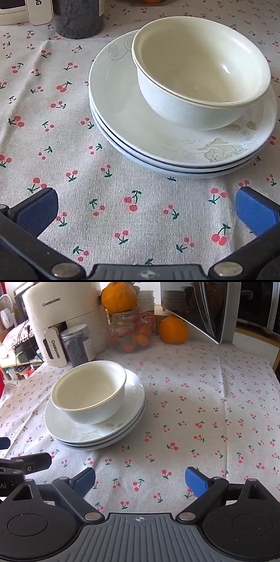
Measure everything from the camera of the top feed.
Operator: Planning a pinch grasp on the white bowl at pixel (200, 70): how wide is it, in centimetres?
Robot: Around 10.5 centimetres, I'd say.
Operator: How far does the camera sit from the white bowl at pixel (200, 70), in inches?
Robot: Roughly 10.0 inches from the viewpoint.
